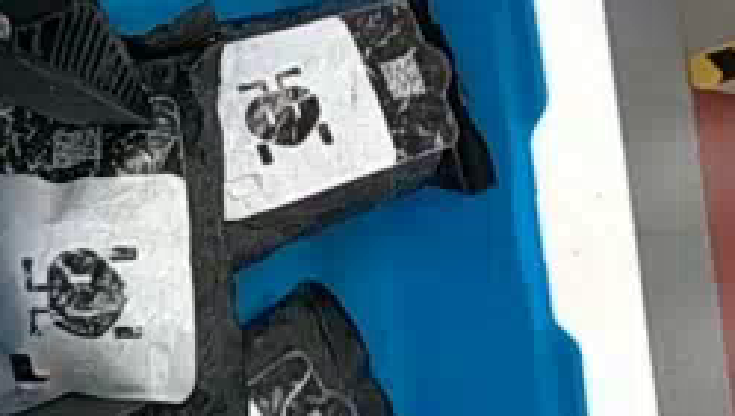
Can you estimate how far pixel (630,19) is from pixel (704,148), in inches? Just about 23.7 in.
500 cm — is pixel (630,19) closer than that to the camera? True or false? true
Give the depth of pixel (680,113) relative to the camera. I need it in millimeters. It's roughly 2100 mm from the lens.
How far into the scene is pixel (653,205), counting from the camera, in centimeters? Close to 191.9 cm.
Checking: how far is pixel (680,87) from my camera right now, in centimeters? The depth is 212.3 cm.
